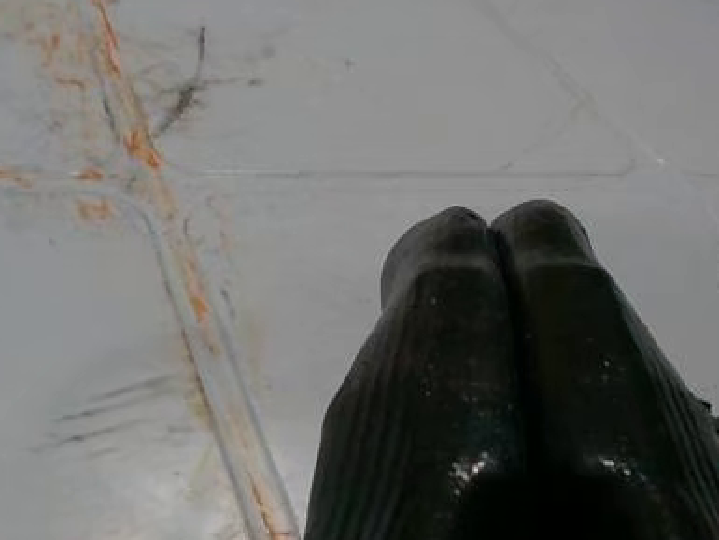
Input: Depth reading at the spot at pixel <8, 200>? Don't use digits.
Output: thirteen centimetres
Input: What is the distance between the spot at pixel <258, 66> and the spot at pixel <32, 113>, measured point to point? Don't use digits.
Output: five centimetres
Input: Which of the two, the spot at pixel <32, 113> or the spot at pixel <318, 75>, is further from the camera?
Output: the spot at pixel <318, 75>
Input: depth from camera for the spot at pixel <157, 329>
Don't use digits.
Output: twelve centimetres
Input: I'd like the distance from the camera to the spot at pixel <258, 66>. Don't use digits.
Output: seventeen centimetres
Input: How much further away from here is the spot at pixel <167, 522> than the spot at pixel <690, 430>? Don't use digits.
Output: four centimetres
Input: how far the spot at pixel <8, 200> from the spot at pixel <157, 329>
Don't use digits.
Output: four centimetres
